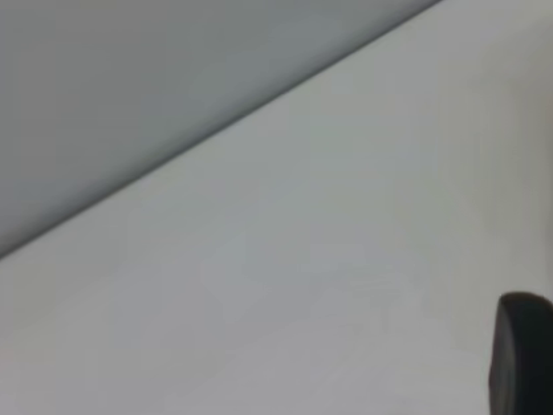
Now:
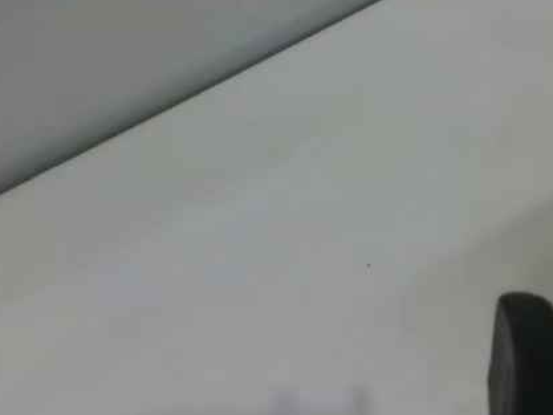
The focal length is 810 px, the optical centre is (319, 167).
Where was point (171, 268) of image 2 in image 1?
[158, 311]
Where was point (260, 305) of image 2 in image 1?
[233, 336]
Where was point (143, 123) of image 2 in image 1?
[130, 193]
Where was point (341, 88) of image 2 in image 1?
[293, 152]
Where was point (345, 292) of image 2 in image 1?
[303, 320]
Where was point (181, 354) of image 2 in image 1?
[168, 381]
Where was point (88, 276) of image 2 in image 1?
[89, 322]
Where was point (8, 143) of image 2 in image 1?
[19, 217]
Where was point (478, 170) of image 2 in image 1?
[408, 212]
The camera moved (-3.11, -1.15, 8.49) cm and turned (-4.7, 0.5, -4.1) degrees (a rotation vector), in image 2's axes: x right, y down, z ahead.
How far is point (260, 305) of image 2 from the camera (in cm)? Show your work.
In image 1: (233, 336)
Lens distortion: small
With the camera's turn undone = (233, 336) rotated by (4.7, -0.5, 4.1) degrees = (218, 261)
Parallax in y = 261 - 305 = -44 px
Pixels from centre = 261 - 167 = 94 px
Depth = (focal length × move down - pixels from centre × move ahead) / parallax = (810 × (-1.15) - 94 × 8.49) / (-44) = (-931.5 - 798.06) / (-44) = -1729.56 / (-44) = 39.3 cm
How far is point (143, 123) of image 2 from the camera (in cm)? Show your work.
In image 1: (130, 193)
Lens distortion: small
With the camera's turn undone = (130, 193) rotated by (4.7, -0.5, 4.1) degrees = (123, 113)
Parallax in x = 123 - 143 = -20 px
Pixels from centre = 123 - 319 = -196 px
Depth = (focal length × move right - pixels from centre × move ahead) / parallax = (810 × (-3.11) - (-196) × 8.49) / (-20) = (-2519.1 - (-1664.04)) / (-20) = -855.06 / (-20) = 42.8 cm
